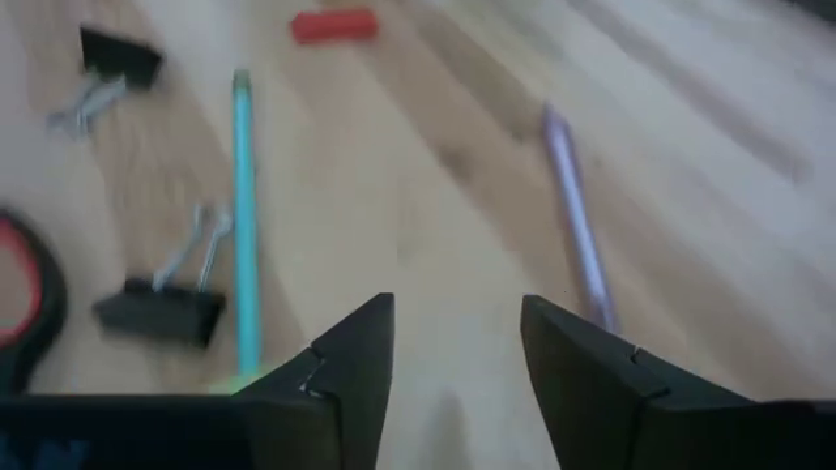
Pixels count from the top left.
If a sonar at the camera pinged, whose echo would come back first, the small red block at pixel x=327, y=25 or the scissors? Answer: the scissors
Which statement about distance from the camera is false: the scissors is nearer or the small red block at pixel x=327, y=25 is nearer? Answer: the small red block is nearer
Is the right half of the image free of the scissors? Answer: yes
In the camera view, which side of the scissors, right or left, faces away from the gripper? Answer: left
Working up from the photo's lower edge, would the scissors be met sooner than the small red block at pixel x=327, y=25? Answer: yes
